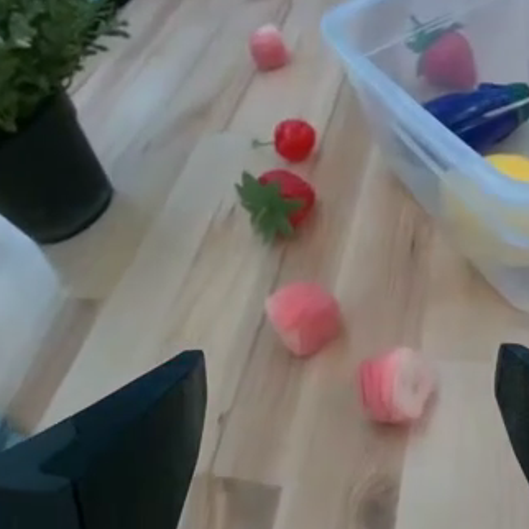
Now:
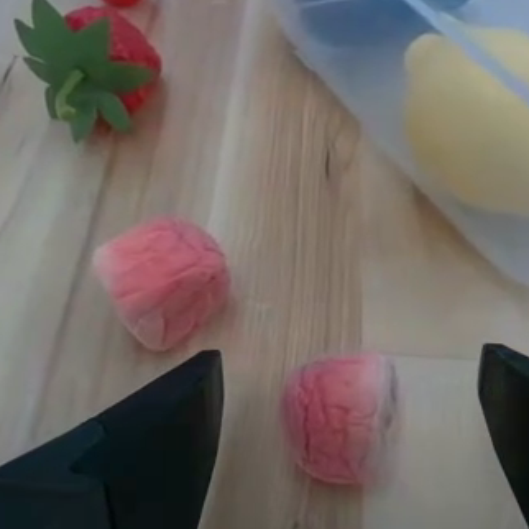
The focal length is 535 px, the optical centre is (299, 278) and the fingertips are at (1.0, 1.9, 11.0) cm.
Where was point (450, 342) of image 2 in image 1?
[482, 351]
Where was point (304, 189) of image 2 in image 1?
[395, 262]
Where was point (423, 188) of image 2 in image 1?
[469, 256]
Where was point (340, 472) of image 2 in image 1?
[384, 416]
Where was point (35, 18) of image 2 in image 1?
[243, 182]
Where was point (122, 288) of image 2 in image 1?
[278, 320]
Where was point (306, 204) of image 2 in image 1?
[395, 271]
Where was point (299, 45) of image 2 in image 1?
[399, 175]
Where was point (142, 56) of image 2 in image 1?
[300, 194]
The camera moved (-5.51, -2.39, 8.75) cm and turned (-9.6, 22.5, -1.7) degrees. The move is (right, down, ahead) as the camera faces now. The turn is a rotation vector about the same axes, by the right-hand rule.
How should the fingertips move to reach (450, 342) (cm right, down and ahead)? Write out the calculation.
Same point in image 1: (482, 351)
Lens distortion: small
Without the rotation = (482, 351) rotated by (9.6, -22.5, 1.7) degrees = (263, 260)
Shift in x = 263 - 450 = -187 px
Pixels from centre = 263 - 299 = -36 px
Depth = (focal length · move right - pixels from centre · move ahead) / shift = (535 · (-5.51) - (-36) · 8.75) / (-187) = (-2947.85 - (-315)) / (-187) = -2632.85 / (-187) = 14.1 cm
Right of the camera = (x - centre x) · depth / focal length = (450 - 299) · 14.1 / 535 = 4.0 cm
Down from the camera = (y - centre y) · depth / focal length = (342 - 278) · 14.1 / 535 = 1.7 cm
Offset = (right, down, depth) - fingertips = (4.0, 1.7, 14.1) - (1.0, 1.9, 11.0) = (3.0, -0.2, 3.1) cm
Is that point where the fingertips would close? no
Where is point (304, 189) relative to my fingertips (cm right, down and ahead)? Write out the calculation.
Same point in image 1: (395, 262)
Lens distortion: small
Without the rotation = (395, 262) rotated by (9.6, -22.5, 1.7) degrees = (183, 169)
Shift in x = 183 - 304 = -121 px
Pixels from centre = 183 - 299 = -116 px
Depth = (focal length · move right - pixels from centre · move ahead) / shift = (535 · (-5.51) - (-116) · 8.75) / (-121) = (-2947.85 - (-1015)) / (-121) = -1932.85 / (-121) = 16.0 cm
Right of the camera = (x - centre x) · depth / focal length = (304 - 299) · 16.0 / 535 = 0.1 cm
Down from the camera = (y - centre y) · depth / focal length = (189 - 278) · 16.0 / 535 = -2.7 cm
Offset = (right, down, depth) - fingertips = (0.1, -2.7, 16.0) - (1.0, 1.9, 11.0) = (-0.9, -4.6, 5.0) cm
Is that point where the fingertips would close? no
